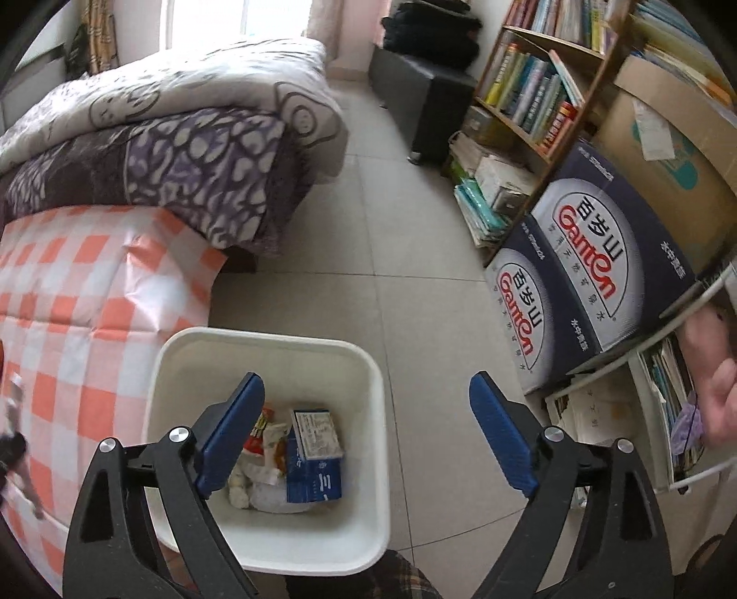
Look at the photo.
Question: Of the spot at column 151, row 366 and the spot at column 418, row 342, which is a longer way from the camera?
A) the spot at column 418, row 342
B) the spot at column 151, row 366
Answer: A

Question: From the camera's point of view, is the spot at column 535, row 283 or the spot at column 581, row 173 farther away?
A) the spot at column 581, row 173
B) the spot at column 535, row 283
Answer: B

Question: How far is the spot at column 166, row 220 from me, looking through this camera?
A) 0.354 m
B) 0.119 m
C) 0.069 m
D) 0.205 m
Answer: A

